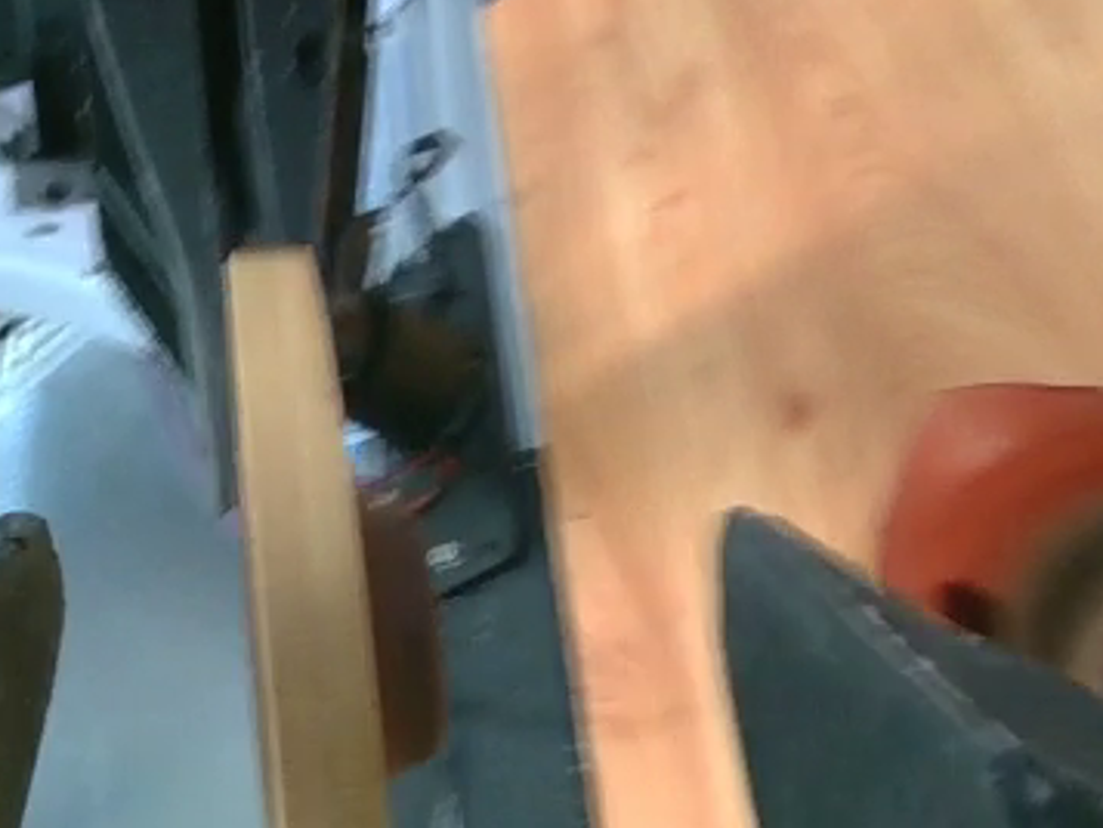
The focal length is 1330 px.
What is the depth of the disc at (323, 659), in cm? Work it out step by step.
Real span ~ 1.3 cm
Opposite edges: (257, 665), (374, 655)
Span in pixels = sqrt((374 - 257)**2 + (665 - 655)**2) = 117 px
Distance = focal length * real span / span in pixels = 1330 * 1.3 / 117 = 14.8 cm
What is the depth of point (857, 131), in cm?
51.6
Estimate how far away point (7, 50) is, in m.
0.36
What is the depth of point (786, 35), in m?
0.56
